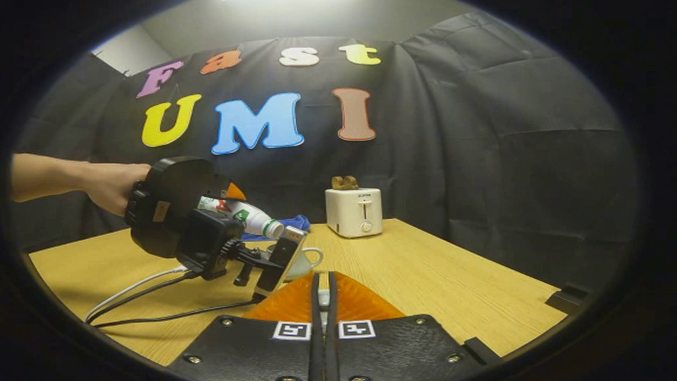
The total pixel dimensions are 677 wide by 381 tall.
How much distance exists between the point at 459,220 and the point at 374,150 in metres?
0.43

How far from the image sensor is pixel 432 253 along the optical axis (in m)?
0.39

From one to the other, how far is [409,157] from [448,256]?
1.645 ft

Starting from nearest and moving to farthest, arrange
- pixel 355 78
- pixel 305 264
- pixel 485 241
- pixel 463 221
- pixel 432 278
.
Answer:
pixel 432 278
pixel 305 264
pixel 485 241
pixel 463 221
pixel 355 78

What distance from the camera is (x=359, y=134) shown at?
778 millimetres

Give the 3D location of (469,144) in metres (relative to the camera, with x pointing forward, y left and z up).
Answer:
(0.612, -0.461, 0.182)

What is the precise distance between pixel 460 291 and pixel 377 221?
35.0 centimetres

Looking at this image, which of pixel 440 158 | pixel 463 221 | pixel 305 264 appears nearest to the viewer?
pixel 305 264

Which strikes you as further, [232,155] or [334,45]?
[334,45]

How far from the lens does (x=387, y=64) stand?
32.41 inches

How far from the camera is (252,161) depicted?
71.8 cm

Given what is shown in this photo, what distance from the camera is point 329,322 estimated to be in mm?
73

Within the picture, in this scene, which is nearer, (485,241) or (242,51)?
(485,241)

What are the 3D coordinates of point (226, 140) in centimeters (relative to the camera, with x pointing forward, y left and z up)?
(70.4, 42.7, 22.8)

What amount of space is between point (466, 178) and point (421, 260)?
42.4 cm

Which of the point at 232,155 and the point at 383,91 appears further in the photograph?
the point at 383,91

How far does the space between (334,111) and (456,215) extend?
620mm

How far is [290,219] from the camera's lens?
759mm

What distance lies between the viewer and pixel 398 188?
0.80 meters

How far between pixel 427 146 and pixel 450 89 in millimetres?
306

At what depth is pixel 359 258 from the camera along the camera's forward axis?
40.6 centimetres

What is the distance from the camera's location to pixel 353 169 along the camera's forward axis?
785mm

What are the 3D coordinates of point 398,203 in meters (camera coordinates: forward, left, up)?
(0.796, -0.235, -0.055)
